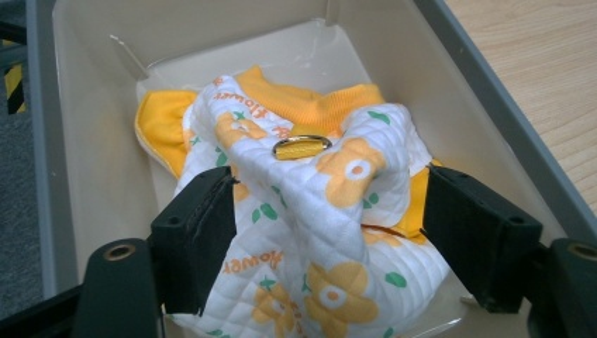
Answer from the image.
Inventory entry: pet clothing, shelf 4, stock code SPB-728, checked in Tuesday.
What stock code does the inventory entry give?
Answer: SPB-728
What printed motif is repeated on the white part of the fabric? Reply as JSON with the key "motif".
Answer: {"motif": "flowers"}
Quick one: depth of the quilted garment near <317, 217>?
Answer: 4 inches
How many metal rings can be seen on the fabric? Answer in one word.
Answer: One
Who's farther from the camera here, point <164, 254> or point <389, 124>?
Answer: Point <389, 124>
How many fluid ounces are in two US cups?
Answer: 16 fluid ounces
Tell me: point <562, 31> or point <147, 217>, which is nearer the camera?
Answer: Point <147, 217>
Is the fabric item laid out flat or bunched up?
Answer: The fabric item is bunched up.
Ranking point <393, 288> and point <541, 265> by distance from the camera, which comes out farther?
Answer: Point <393, 288>
